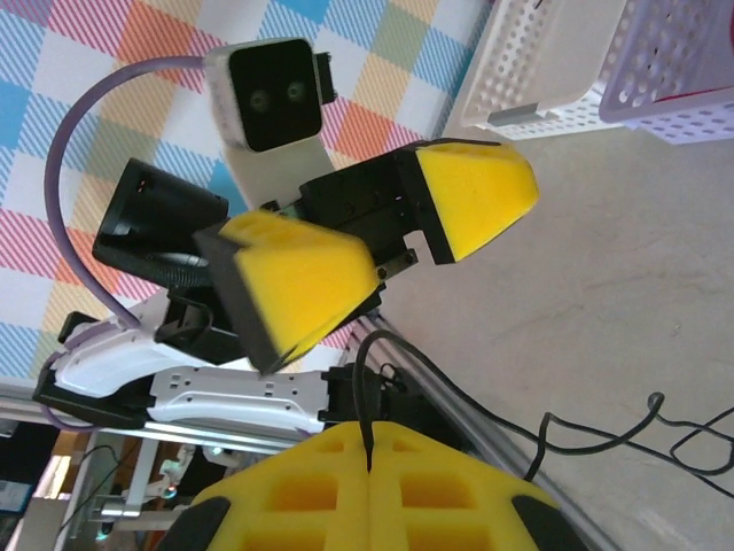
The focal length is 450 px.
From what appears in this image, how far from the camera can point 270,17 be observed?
0.697m

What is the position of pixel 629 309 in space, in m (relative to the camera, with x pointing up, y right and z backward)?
(-0.027, 0.228, -0.381)

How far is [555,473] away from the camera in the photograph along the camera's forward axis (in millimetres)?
399

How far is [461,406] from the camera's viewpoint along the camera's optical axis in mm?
538

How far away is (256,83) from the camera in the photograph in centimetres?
18.6

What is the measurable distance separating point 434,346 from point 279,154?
1.540 ft

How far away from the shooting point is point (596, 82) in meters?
0.377

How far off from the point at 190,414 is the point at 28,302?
0.394 m

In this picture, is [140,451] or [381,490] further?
[140,451]

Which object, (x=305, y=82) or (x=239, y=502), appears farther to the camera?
(x=305, y=82)

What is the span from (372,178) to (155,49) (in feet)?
2.002

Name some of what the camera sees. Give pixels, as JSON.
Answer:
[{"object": "black cable", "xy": [360, 379]}]

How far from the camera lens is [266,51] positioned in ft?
0.604

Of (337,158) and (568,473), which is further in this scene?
(337,158)

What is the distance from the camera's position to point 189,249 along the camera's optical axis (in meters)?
0.244

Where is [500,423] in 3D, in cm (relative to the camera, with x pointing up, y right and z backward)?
(-15.2, 14.5, -46.7)

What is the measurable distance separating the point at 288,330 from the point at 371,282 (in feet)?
0.094

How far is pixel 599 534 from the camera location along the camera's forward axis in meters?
0.349
